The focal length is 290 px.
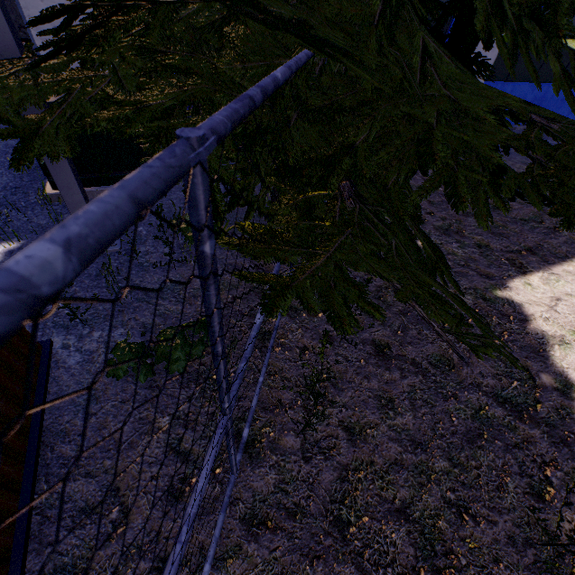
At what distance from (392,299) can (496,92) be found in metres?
2.05

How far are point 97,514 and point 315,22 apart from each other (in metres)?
3.03

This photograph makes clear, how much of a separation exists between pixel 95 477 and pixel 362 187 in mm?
2456

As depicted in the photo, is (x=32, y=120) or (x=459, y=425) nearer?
(x=32, y=120)

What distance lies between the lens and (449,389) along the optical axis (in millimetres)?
2587

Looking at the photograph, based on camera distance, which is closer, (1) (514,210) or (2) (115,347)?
(2) (115,347)

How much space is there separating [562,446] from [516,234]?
3455 millimetres

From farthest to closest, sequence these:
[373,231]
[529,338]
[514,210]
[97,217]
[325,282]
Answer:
[514,210], [529,338], [373,231], [325,282], [97,217]

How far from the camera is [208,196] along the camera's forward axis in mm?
495

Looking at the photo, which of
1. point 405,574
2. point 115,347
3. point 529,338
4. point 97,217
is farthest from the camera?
point 529,338

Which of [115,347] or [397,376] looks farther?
[397,376]

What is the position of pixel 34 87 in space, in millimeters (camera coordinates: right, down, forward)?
(-1697, -1345, 1942)

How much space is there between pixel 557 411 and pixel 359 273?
2.19 m

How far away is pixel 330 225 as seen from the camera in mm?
1309

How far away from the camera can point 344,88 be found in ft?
5.30

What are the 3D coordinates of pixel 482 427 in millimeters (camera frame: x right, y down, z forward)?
(1604, 1152, 2376)

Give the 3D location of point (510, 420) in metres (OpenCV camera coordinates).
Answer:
(1.89, 1.12, 2.44)

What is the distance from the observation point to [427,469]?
6.94 feet

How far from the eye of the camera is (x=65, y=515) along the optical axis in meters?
1.74

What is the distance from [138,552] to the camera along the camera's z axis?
5.46ft

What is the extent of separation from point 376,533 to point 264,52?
3.05m

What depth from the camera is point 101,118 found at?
150cm

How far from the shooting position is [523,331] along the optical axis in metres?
3.16
